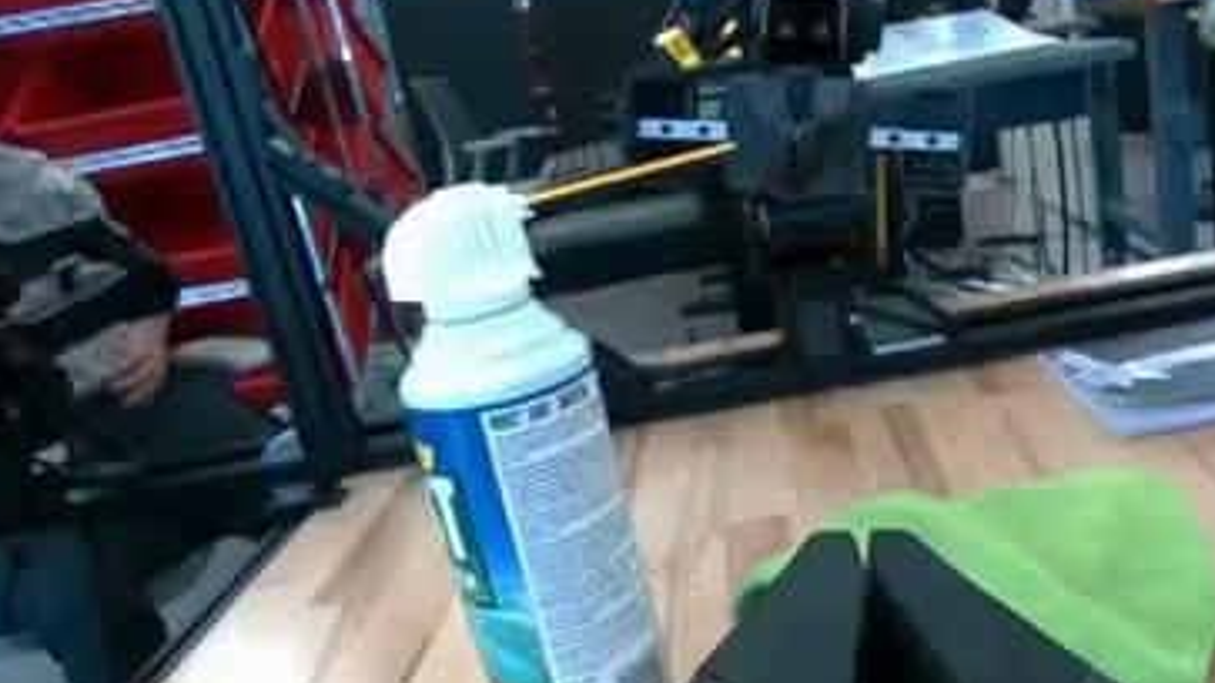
[request] Measure how far the white cap at [460, 266] and the microfiber cloth at [1086, 547] are from each other.
A: 0.514m
B: 0.254m
[reply] B
[request] Would a ruler show the white cap at [460, 266] as wider than 0.033m?
A: Yes
B: No
[reply] A
[request] which is nearer, the microfiber cloth at [1086, 547] or the white cap at [460, 266]
A: the microfiber cloth
B: the white cap
[reply] B
